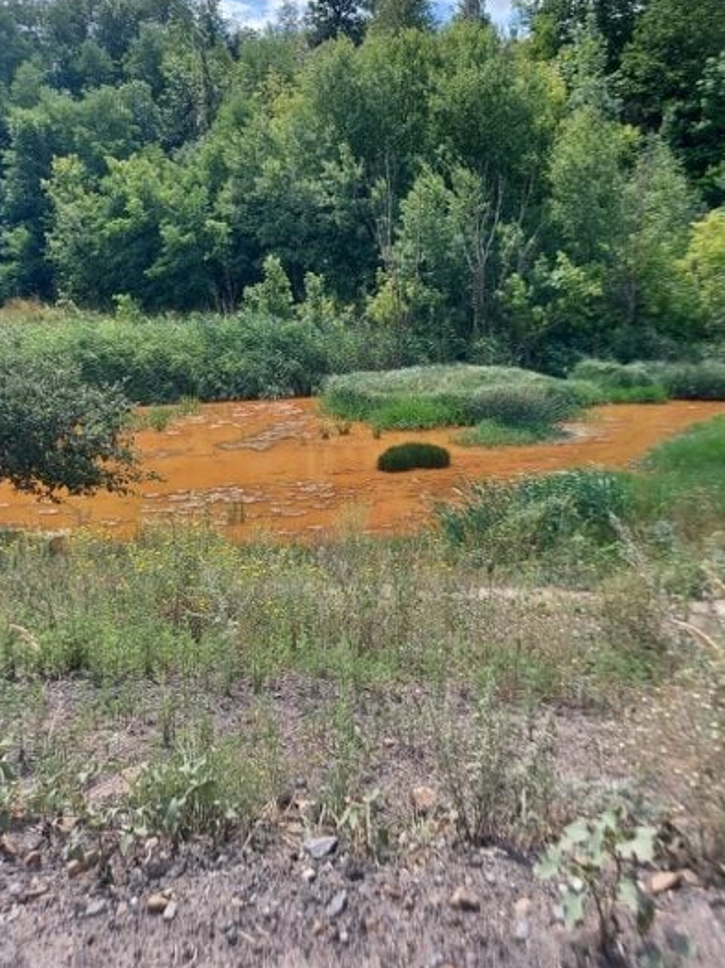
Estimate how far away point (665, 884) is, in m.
2.84
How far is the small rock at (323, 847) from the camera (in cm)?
321.7
